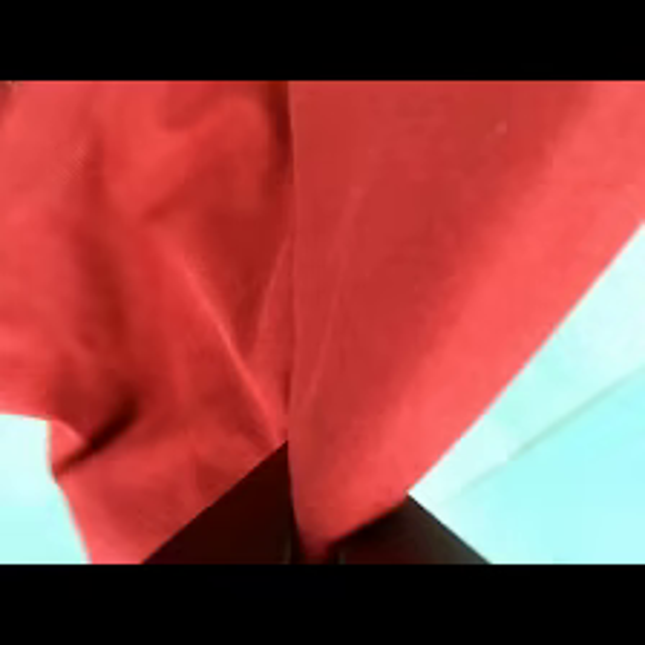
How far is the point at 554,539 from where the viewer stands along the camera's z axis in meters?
0.495

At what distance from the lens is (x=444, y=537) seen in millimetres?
108

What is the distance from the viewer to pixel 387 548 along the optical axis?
0.108 metres

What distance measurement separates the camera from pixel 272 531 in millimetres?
120
